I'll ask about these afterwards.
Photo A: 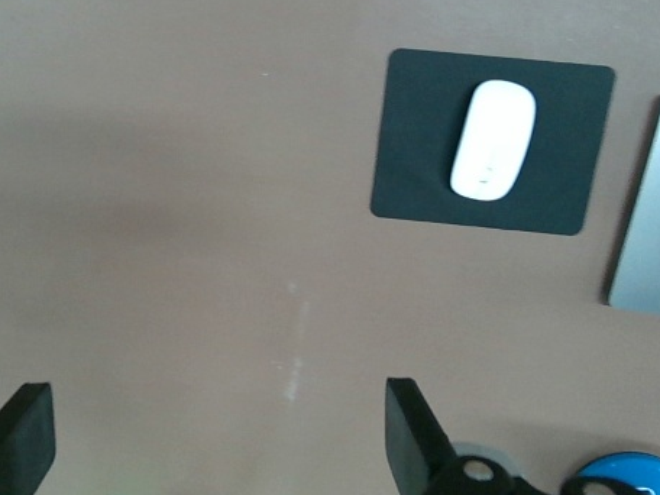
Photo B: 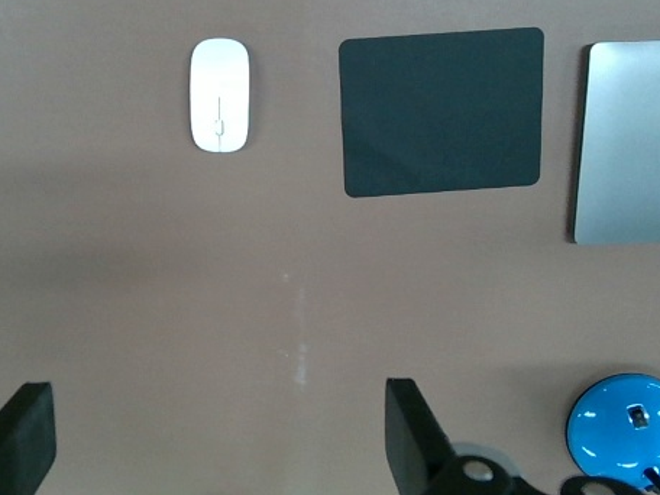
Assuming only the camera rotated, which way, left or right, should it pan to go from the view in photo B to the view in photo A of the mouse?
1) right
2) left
2
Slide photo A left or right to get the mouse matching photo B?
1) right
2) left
2
